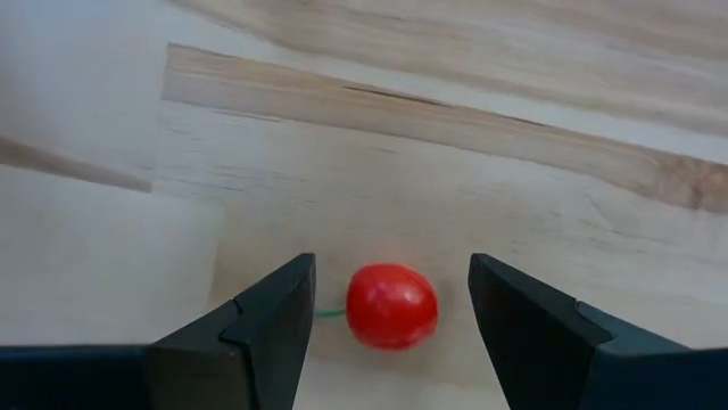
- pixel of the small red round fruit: (391, 306)
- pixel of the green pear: not in this picture
